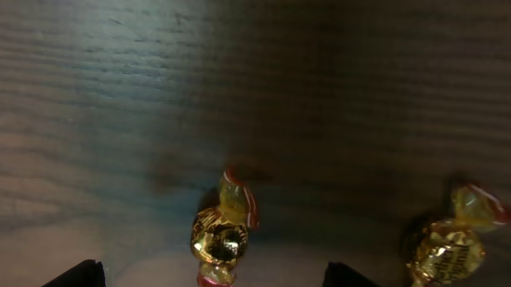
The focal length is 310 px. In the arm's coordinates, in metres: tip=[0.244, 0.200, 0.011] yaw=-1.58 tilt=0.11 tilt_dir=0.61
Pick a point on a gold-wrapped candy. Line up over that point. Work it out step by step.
Gold-wrapped candy: at (219, 233)
Going straight down, the gripper lands at: (221, 237)
Error right in the image ≈ -0.001 m
Error up in the image ≈ 0.002 m
Image right, in the arm's axes = (cos(yaw), sin(yaw)) = (cos(-1.58), sin(-1.58)) = (-0.009, -1.000)
Image up, in the arm's axes = (-sin(yaw), cos(yaw)) = (1.000, -0.009)
Move = error right * image right + error up * image up = -0.001 * (-0.009, -1.000) + 0.002 * (1.000, -0.009) = (0.002, 0.001) m
Target = tip + move = (0.244, 0.200) + (0.002, 0.001) = (0.246, 0.201) m
Distance to move = sqrt(0.002^2 + 0.001^2) = 0.002 m
Already lined up (within 0.02 m)? 0.002 < 0.02, so yes
